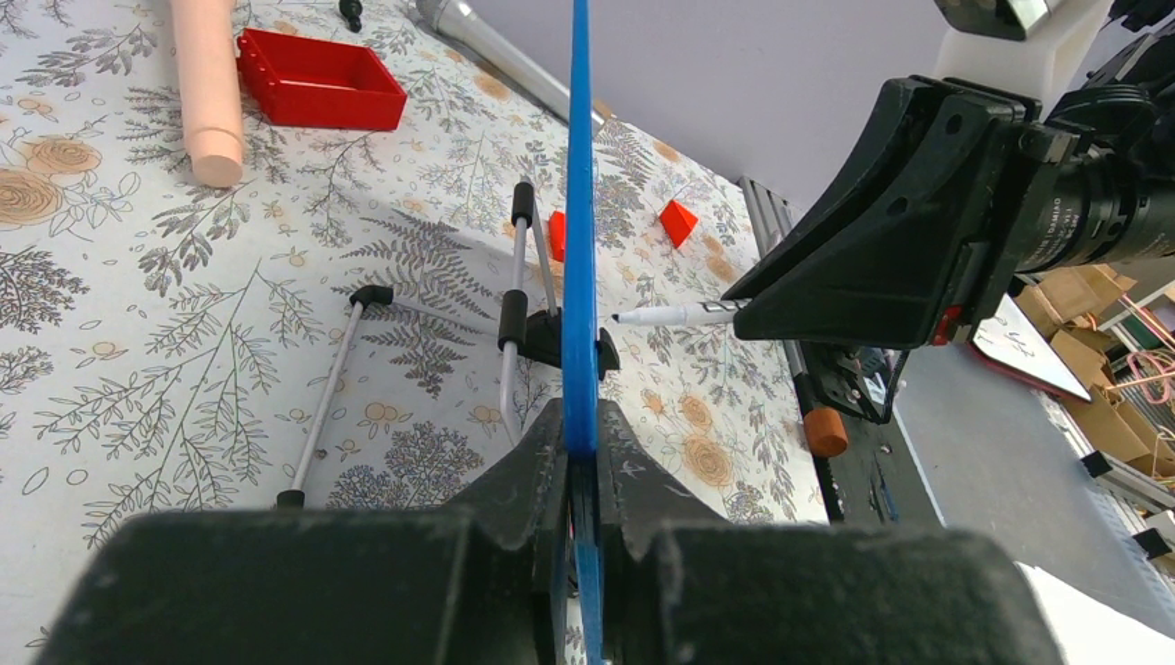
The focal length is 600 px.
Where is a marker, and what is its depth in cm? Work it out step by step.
Position in the image: (707, 312)
Endpoints: (613, 317), (737, 311)
Size in pixels = √((737 − 613)² + (317 − 311)²) = 124 px
True size ≈ 5.4 cm
Depth = focal length × true size / size in pixels = 600 × 5.4 / 124 = 26.1 cm
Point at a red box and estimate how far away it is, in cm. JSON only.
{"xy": [324, 89], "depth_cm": 41.1}
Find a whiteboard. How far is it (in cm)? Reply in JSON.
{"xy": [1009, 342], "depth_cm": 89.7}
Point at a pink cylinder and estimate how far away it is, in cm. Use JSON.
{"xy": [209, 142], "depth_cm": 33.3}
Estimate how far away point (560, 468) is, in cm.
9.7
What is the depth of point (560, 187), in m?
0.553
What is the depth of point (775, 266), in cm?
26.0
